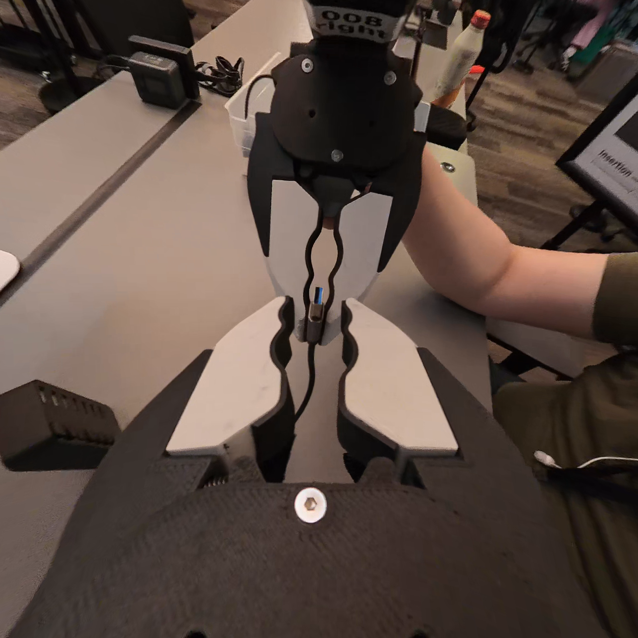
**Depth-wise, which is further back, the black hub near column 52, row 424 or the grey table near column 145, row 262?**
The more distant is the grey table.

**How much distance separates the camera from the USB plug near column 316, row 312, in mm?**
Close to 146 mm.

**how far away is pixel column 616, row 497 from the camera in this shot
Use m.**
It's about 0.26 m away.

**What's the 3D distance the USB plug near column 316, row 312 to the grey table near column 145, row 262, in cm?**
They're about 31 cm apart.

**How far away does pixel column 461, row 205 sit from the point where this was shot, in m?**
Around 0.28 m.

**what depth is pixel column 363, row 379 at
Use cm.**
Its depth is about 8 cm.

